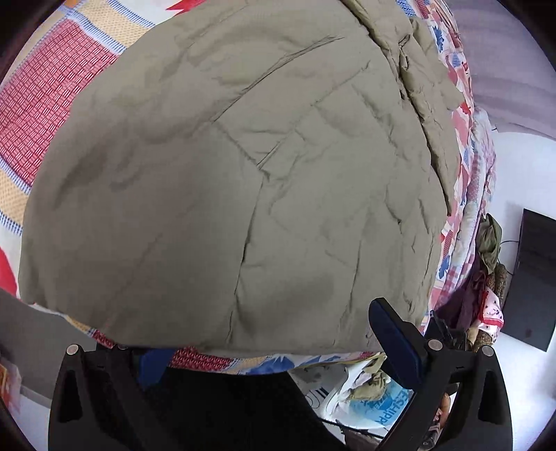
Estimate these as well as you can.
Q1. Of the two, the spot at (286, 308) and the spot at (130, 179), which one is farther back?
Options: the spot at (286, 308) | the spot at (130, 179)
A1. the spot at (286, 308)

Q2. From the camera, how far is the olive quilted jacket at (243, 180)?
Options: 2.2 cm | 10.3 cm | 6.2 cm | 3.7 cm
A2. 10.3 cm

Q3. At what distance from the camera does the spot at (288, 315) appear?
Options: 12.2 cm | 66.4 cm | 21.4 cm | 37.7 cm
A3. 12.2 cm

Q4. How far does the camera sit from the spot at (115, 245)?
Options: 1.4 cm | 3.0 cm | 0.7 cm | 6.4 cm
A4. 6.4 cm

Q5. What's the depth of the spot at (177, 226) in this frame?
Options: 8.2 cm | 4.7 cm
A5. 8.2 cm

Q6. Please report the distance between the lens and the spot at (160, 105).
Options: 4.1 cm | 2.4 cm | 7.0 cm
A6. 7.0 cm

